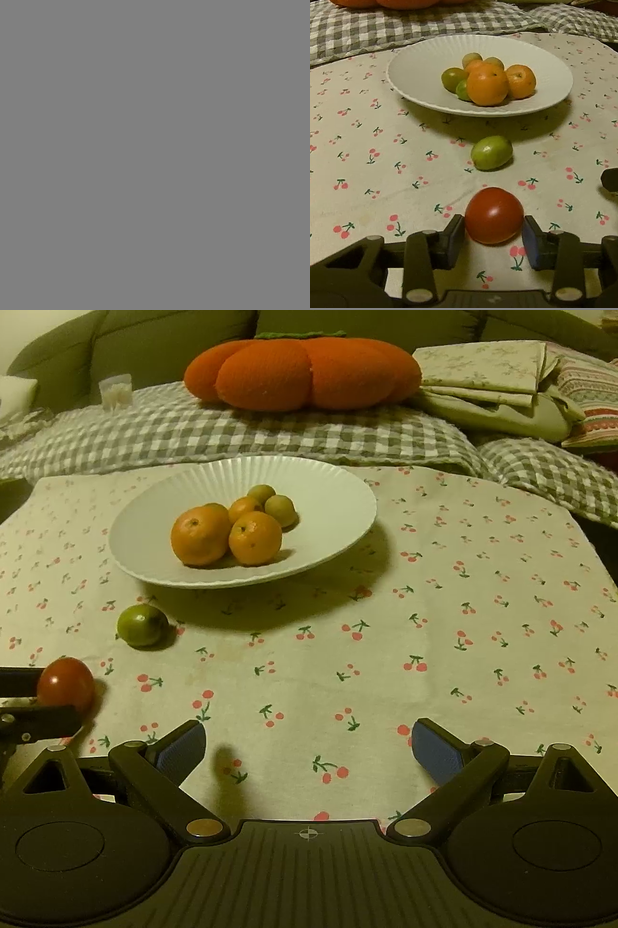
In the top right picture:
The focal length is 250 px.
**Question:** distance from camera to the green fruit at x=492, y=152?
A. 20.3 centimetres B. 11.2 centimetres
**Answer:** A

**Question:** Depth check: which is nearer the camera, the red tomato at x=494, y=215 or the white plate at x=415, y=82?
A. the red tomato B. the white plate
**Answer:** A

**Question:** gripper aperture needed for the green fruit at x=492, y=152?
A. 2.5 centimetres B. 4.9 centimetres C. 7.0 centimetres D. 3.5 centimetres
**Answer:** D

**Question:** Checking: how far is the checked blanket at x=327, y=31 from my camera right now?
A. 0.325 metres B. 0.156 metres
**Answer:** A

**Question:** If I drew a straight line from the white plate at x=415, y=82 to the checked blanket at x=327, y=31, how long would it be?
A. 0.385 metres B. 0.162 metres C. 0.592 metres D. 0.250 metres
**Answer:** D

